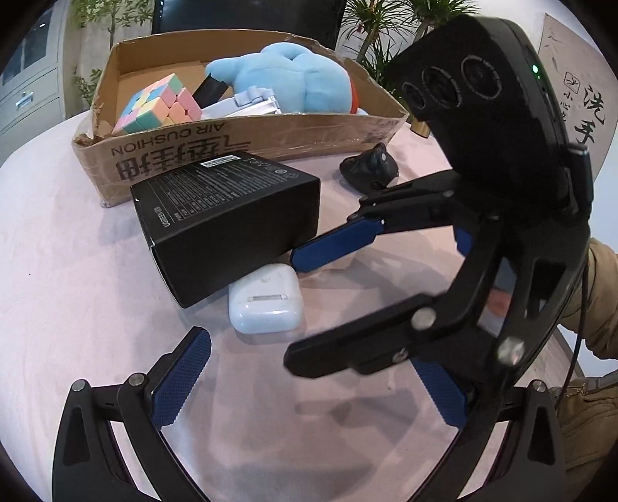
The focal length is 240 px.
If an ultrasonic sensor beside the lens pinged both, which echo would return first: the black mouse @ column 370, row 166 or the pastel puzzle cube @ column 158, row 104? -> the pastel puzzle cube
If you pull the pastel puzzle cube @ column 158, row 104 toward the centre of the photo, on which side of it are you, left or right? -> right
